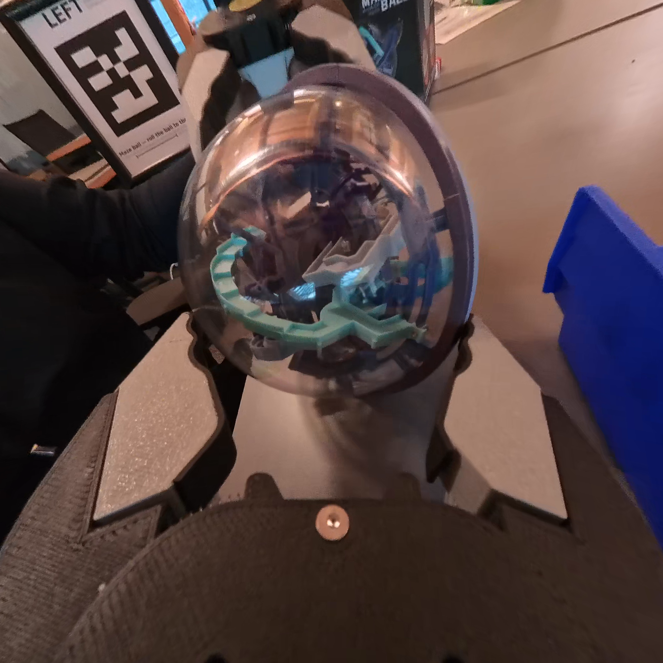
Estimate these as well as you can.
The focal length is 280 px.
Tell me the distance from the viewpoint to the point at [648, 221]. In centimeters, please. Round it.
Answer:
Roughly 20cm from the viewpoint.
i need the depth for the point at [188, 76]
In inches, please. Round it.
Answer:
I'd estimate 7in.
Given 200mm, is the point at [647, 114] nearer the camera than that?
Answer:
no
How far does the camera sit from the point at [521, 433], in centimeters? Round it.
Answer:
Somewhere near 7cm.
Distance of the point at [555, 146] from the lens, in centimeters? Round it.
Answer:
Maybe 29cm.
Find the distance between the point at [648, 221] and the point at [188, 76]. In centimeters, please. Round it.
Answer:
Around 33cm, point to point.
